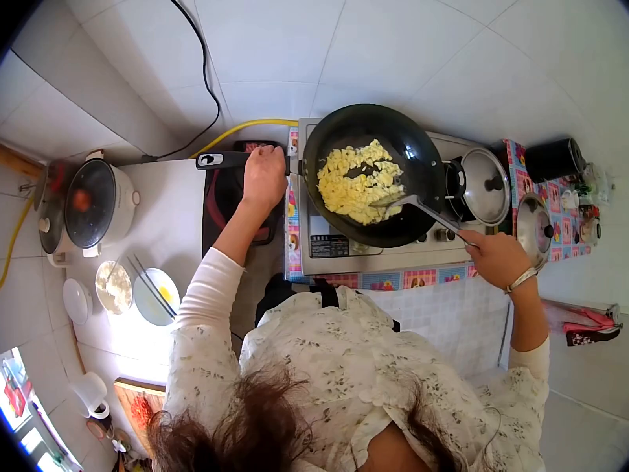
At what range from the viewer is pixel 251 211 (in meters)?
0.376

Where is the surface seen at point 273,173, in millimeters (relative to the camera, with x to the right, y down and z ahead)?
(-68, -102, 387)

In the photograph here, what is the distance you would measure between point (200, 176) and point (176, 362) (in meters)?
0.492

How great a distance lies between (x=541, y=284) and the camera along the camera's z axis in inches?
46.71

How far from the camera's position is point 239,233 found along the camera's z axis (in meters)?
0.368

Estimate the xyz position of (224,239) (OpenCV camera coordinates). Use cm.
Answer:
(-14.2, 0.6, 36.4)

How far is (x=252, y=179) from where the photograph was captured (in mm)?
385

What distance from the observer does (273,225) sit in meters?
0.897

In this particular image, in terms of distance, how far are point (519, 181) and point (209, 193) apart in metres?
1.203

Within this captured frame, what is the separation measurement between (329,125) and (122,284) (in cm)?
62.8

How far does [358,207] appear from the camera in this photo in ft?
1.777

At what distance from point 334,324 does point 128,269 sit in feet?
1.772

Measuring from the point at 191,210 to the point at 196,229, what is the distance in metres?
0.052

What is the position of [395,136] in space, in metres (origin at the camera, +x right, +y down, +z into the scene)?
(0.182, -0.227, 0.499)

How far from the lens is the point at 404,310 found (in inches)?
56.47

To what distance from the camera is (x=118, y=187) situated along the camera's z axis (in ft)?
1.485

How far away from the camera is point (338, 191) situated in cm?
53.6

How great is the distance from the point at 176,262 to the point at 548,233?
4.001 ft
